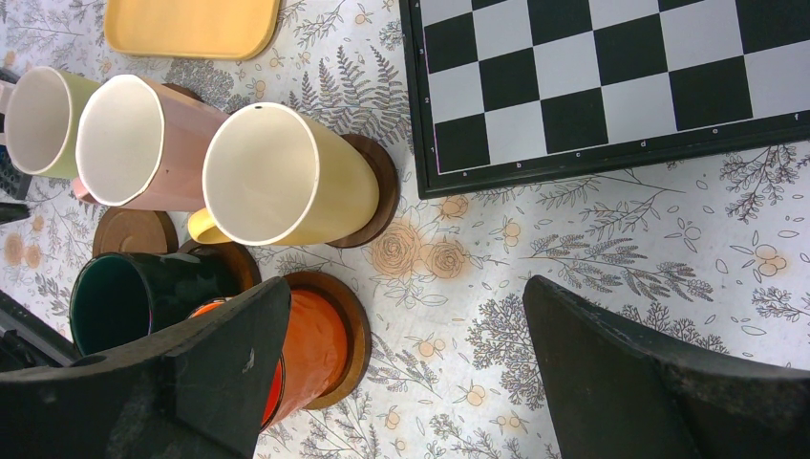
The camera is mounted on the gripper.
If pixel rows were numbered from the bottom of the photo upward, which of the yellow cup at (290, 188) or the dark green cup at (150, 300) would sit on a higher-numbered row?
(a) the yellow cup
(b) the dark green cup
=> a
Suppose a half-photo thumbnail must include the dark green cup at (150, 300). Which half, left or right, should it show?
(a) left
(b) right
=> a
Which side of the yellow cup at (290, 188), right or left from the camera's view, is nearer to the dark green cup at (150, 300) for a hand to reach in?
(a) left
(b) right
=> a
